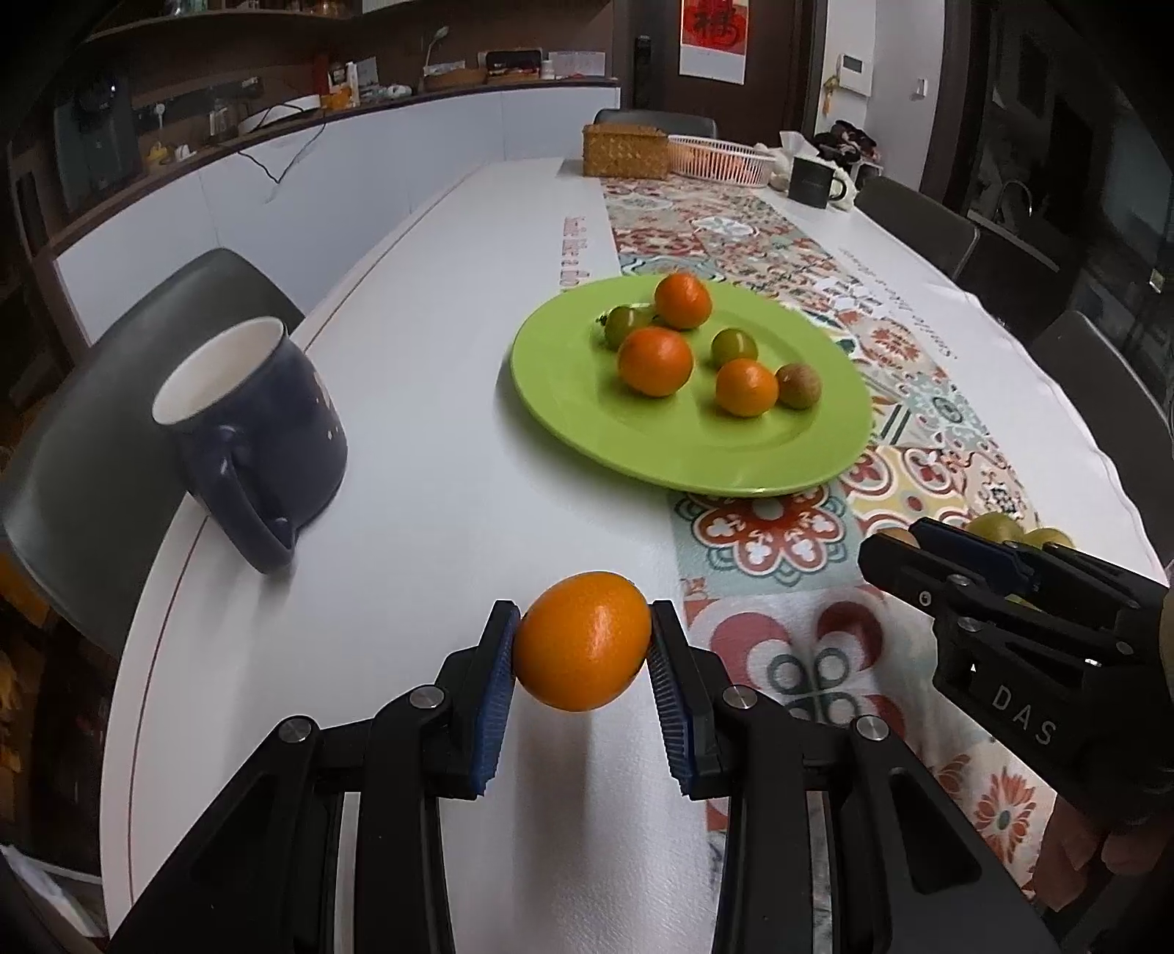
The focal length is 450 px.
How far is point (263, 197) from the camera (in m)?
0.669
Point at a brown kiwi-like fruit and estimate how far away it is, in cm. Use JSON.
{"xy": [800, 385], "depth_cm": 22.5}
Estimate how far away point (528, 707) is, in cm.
14.9
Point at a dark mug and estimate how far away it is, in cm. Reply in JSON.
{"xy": [246, 409], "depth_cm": 14.0}
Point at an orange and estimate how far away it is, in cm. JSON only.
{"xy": [580, 643], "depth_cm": 9.0}
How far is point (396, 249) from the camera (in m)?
0.444
